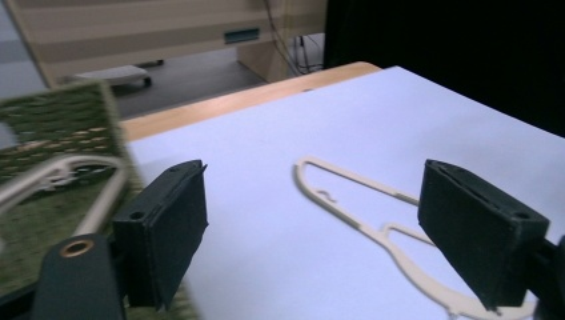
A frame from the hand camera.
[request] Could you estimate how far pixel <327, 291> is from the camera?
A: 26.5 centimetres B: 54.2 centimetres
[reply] A
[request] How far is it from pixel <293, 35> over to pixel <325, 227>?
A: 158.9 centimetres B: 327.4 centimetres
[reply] A
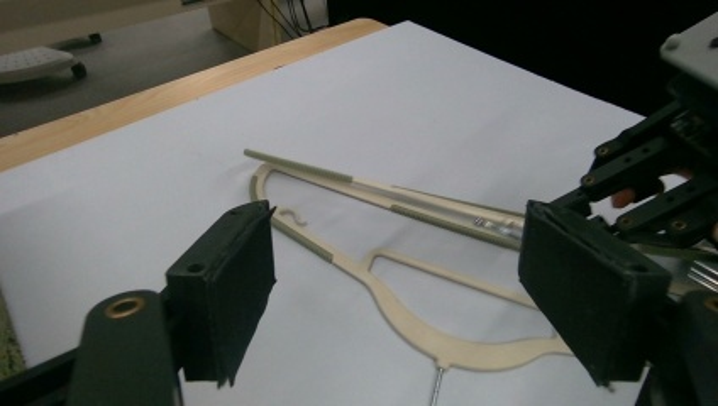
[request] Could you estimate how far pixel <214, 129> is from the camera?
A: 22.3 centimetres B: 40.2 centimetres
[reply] B
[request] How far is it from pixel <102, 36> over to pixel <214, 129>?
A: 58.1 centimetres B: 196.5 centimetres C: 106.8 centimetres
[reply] B
